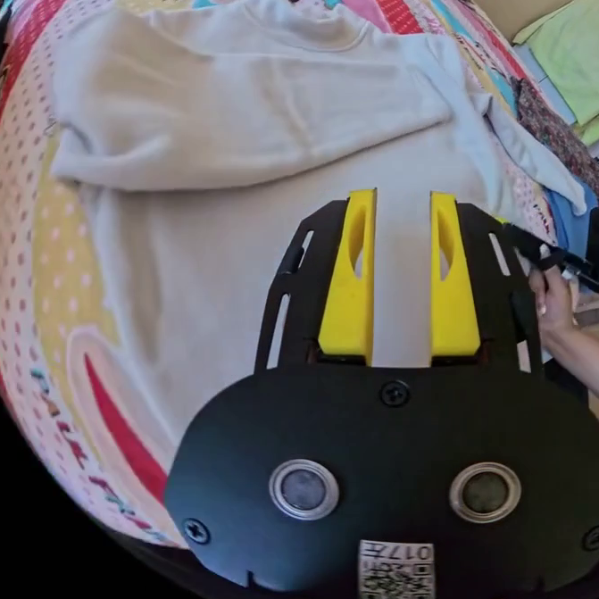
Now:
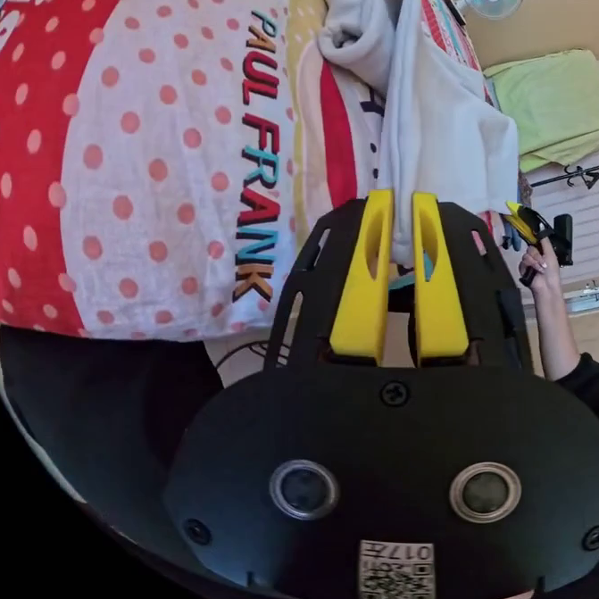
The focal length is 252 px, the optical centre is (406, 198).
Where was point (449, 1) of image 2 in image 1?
out of view
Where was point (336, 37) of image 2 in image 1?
moved
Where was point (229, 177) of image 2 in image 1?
out of view
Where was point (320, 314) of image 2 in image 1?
on the gripper
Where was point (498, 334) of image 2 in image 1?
on the gripper
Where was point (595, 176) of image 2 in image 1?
out of view
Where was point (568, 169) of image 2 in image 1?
out of view
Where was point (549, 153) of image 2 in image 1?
out of view
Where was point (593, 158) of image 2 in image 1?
out of view
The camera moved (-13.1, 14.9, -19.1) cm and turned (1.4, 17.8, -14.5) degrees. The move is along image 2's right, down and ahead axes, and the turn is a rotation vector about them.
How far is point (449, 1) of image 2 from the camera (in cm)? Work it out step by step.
Same point in image 1: out of view, so can't triangulate
Depth by eye ≈ 121.7 cm
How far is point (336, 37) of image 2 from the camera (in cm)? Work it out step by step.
Same point in image 1: it moved, so can't triangulate
Depth by eye ≈ 17.3 cm
